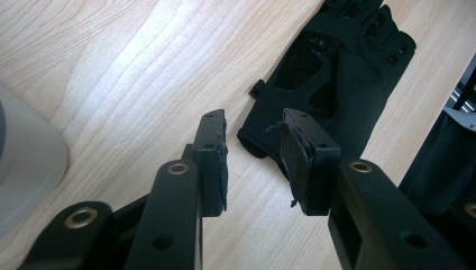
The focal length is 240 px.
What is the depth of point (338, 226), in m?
0.076
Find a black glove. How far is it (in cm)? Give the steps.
Position in the image: (338, 73)
Edge pixels: (282, 59), (381, 111)
Size in pixels = √((381 − 282)² + (111 − 59)²) = 112 px
True size ≈ 9.3 cm
Distance = focal length × true size / size in pixels = 240 × 9.3 / 112 = 19.9 cm
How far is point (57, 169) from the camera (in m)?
0.145
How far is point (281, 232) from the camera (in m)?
0.180
